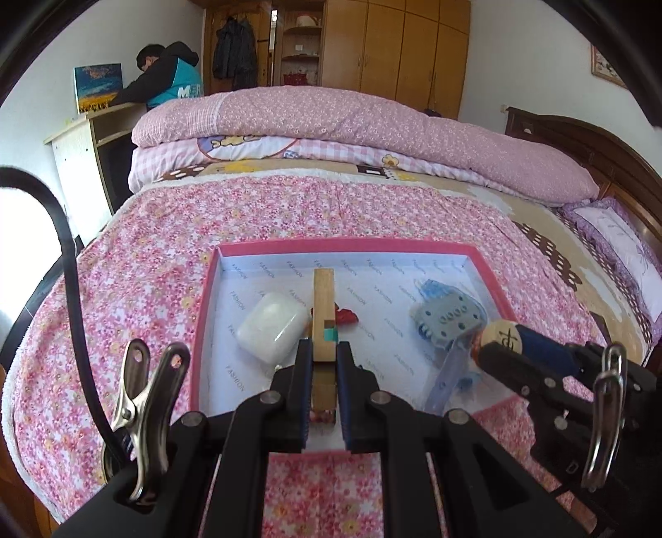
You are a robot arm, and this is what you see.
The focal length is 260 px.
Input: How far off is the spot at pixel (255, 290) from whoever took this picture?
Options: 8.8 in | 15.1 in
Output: 8.8 in
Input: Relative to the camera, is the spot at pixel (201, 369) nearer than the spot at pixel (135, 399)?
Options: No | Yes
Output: No
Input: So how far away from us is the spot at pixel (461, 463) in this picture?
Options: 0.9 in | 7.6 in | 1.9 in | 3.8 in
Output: 1.9 in
